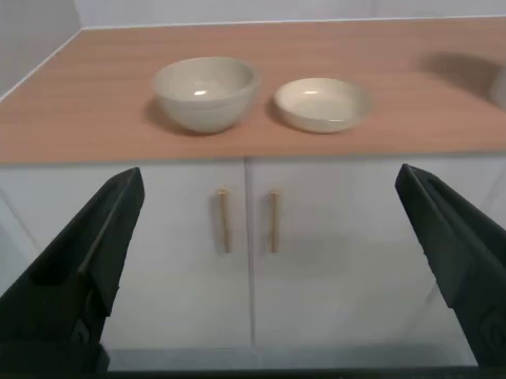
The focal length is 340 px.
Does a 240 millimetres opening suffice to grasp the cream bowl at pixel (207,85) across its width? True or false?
true
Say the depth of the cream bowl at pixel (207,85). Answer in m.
approximately 0.536 metres
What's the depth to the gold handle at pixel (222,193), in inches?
approximately 20.9 inches
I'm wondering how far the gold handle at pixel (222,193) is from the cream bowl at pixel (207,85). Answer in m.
approximately 0.171 metres
